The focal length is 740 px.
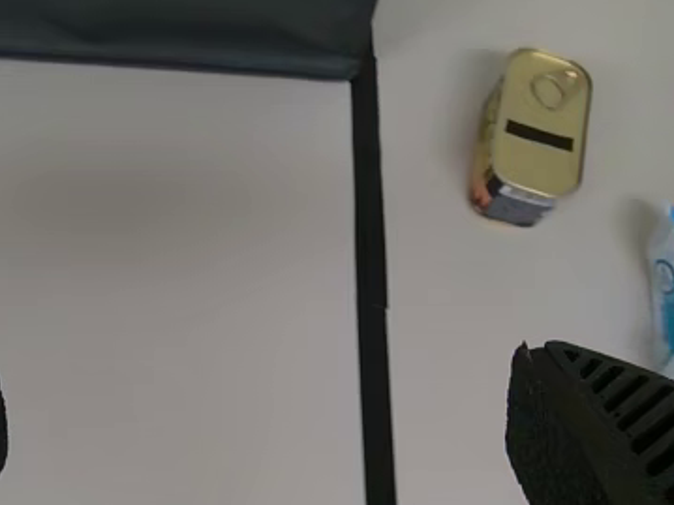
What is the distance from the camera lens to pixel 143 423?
15.43 inches

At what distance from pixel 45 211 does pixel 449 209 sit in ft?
0.809

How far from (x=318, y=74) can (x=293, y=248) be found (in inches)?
4.83

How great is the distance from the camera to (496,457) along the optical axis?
1.367ft

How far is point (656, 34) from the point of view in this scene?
56.3cm

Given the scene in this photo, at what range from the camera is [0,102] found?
455mm

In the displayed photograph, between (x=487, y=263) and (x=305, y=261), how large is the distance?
11.4 cm

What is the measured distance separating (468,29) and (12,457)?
1.332ft

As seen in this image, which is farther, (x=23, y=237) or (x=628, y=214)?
(x=628, y=214)

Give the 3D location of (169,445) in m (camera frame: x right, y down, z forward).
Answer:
(-0.091, 0.105, 0.389)

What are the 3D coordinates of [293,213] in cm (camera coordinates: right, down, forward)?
(-2.7, -2.3, 45.7)

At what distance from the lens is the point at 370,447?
40.6 centimetres

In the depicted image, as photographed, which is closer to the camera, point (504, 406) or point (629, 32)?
point (504, 406)

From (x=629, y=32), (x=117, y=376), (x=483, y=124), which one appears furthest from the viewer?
(x=629, y=32)

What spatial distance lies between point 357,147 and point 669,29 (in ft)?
0.873

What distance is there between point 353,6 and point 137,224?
0.593ft

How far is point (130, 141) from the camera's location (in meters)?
0.458

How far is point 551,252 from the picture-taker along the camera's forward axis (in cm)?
47.5

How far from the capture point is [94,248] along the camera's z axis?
1.401 feet

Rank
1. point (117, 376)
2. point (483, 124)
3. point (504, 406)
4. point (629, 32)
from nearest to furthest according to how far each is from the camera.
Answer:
point (117, 376), point (504, 406), point (483, 124), point (629, 32)

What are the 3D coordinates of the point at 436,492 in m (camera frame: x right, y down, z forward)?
(0.055, 0.134, 0.402)

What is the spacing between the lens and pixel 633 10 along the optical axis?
1.865 feet
